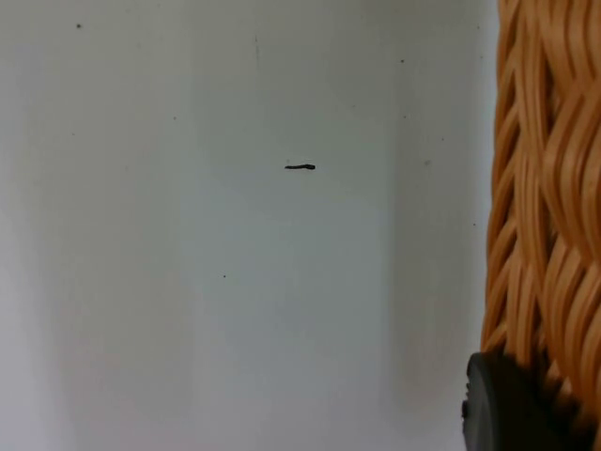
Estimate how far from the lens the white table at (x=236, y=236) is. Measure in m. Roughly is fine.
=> About 0.24 meters.
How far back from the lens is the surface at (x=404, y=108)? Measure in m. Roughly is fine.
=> About 0.26 meters.
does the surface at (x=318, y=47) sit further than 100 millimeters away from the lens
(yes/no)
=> Yes.
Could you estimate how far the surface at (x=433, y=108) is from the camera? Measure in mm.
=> About 269 millimeters.
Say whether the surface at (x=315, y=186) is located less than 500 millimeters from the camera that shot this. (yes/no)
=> Yes.
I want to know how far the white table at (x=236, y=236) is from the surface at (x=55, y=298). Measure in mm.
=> About 72 millimeters.
